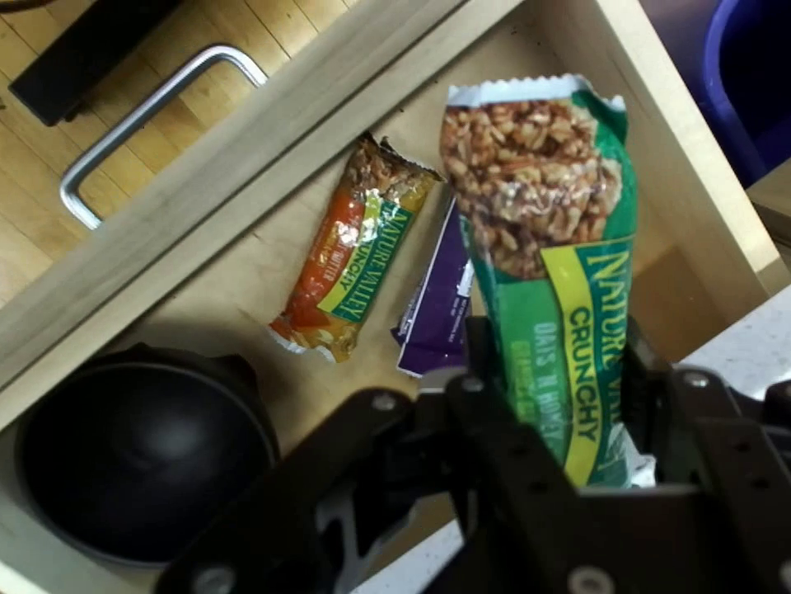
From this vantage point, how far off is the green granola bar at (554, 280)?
13.3 cm
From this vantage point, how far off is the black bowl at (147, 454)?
34.0 cm
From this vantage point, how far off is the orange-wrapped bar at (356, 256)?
30.3 cm
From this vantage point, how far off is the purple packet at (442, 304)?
31.1 cm
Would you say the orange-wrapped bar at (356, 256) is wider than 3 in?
no
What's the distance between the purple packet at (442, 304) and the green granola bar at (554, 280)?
18.0 cm
